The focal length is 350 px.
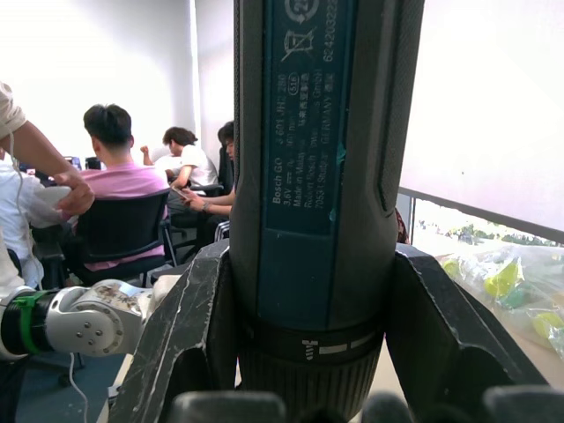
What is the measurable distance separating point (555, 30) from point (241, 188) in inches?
40.07

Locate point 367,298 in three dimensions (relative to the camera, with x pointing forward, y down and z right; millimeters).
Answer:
(73, 19, 19)

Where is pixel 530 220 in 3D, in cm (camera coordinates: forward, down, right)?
(87.3, 2.9, 64.0)

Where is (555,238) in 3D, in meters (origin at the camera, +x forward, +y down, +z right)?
(0.822, 0.070, 0.664)

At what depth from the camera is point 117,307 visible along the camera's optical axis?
0.338 meters

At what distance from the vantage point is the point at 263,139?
0.206 feet

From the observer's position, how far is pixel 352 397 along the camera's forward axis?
0.082 metres

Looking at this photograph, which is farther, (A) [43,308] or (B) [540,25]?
(B) [540,25]

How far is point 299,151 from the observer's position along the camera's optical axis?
0.061m

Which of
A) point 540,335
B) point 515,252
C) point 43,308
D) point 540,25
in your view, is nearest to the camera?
point 43,308

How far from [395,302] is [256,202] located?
0.133 feet

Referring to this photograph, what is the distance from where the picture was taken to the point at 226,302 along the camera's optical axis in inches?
2.83

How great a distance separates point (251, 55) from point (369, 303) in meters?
0.055

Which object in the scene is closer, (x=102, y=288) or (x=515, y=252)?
(x=102, y=288)

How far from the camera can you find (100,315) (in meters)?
0.329

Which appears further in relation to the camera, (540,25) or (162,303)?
(540,25)

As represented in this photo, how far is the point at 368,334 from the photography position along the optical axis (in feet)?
0.253

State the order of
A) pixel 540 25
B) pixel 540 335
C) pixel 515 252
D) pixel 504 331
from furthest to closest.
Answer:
pixel 540 25
pixel 515 252
pixel 540 335
pixel 504 331

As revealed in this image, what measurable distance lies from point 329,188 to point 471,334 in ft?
0.114

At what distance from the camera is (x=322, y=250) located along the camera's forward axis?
6.6 centimetres

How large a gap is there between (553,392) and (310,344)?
0.135 ft

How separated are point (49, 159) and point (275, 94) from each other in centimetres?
97.5

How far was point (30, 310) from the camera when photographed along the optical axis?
1.047ft
